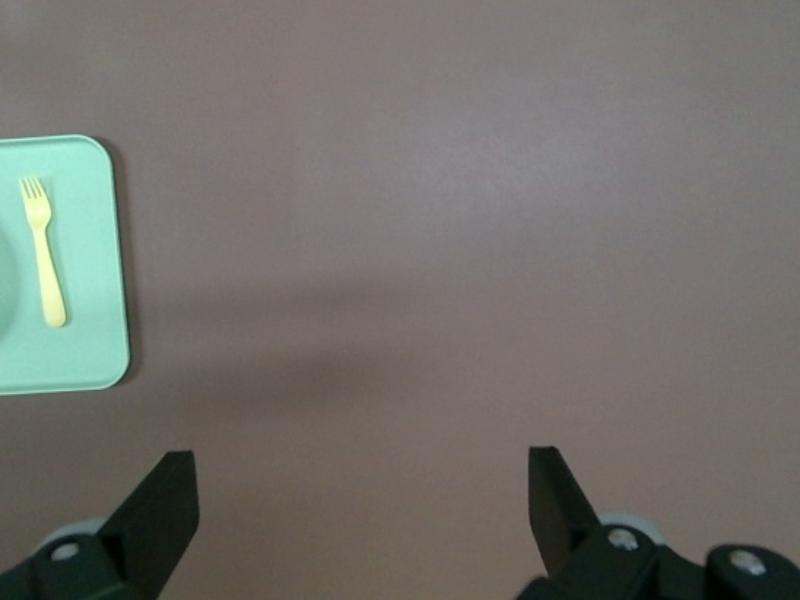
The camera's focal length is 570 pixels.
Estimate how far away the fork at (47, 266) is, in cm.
59.6
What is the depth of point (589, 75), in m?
0.572
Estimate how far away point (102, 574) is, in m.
0.095
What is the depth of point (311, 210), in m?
0.585
